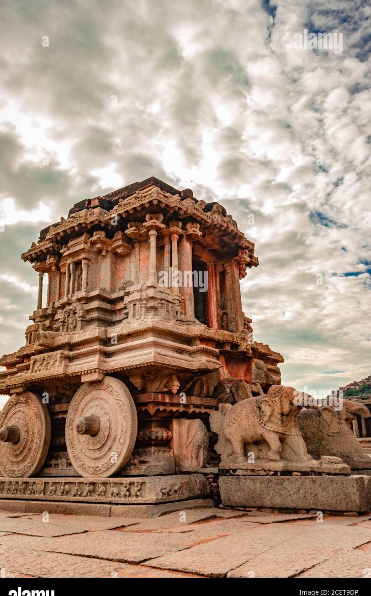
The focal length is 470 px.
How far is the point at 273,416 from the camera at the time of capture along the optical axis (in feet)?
26.5

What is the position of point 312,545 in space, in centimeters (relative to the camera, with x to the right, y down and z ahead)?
(126, 245, 466)

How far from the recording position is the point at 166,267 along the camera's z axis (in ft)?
35.9

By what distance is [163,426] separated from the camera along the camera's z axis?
8999mm

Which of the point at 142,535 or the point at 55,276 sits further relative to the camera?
the point at 55,276

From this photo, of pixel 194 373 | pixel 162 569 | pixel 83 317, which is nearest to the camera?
pixel 162 569

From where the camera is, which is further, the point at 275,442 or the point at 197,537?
the point at 275,442

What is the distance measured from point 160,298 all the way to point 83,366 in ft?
6.80

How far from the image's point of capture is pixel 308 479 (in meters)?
7.06

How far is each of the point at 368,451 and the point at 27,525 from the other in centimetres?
1636

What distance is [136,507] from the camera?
713cm

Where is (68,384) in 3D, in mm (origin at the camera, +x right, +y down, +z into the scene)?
(-2467, 1816, 9914)

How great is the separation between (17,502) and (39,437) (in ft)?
4.40

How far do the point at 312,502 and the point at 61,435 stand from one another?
562cm

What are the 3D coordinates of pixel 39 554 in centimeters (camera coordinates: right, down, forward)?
(-143, 251, 461)

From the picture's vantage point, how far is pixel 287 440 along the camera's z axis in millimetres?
8072

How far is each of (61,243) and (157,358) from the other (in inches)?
252

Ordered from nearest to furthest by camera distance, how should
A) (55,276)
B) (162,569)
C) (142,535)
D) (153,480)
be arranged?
(162,569), (142,535), (153,480), (55,276)

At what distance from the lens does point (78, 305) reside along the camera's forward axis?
1121cm

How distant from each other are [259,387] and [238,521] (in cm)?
462

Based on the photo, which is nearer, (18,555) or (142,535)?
(18,555)

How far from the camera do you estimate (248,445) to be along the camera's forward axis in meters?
8.52

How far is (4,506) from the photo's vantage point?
9161 mm
